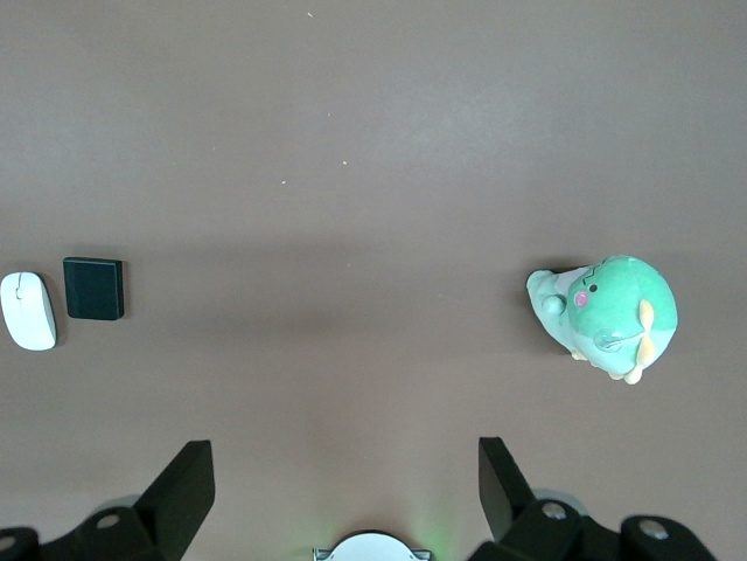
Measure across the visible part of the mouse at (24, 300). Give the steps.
Real size ≈ 11.1 cm
Edges: (18, 273), (37, 350)
Size in pixels = √((37 − 18)² + (350 − 273)²) = 79 px
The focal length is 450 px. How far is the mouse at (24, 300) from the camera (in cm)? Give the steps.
Distance from the camera = focal length × real size ÷ size in pixels = 450 × 11.1 ÷ 79 = 63.2 cm
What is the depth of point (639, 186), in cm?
58.1
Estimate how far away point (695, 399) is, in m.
0.649
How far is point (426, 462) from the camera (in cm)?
67.9
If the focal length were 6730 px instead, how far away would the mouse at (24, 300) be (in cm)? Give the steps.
Distance from the camera = focal length × real size ÷ size in pixels = 6730 × 11.1 ÷ 79 = 945.6 cm
